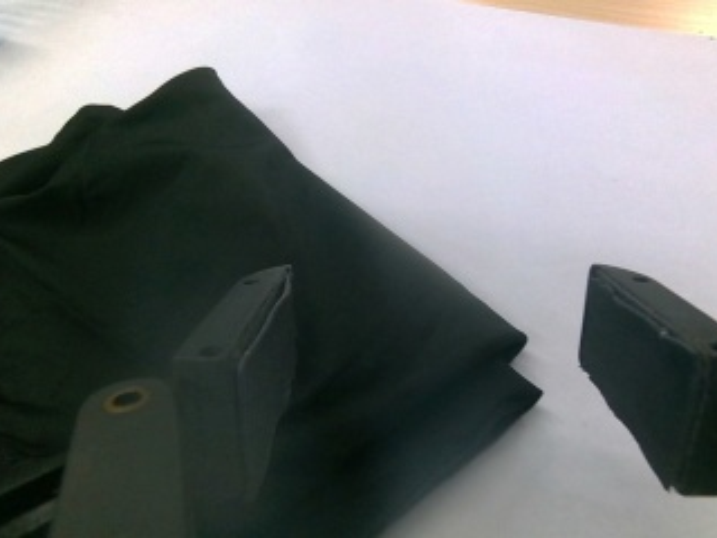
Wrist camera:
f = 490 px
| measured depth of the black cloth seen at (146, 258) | 18.7 cm. |
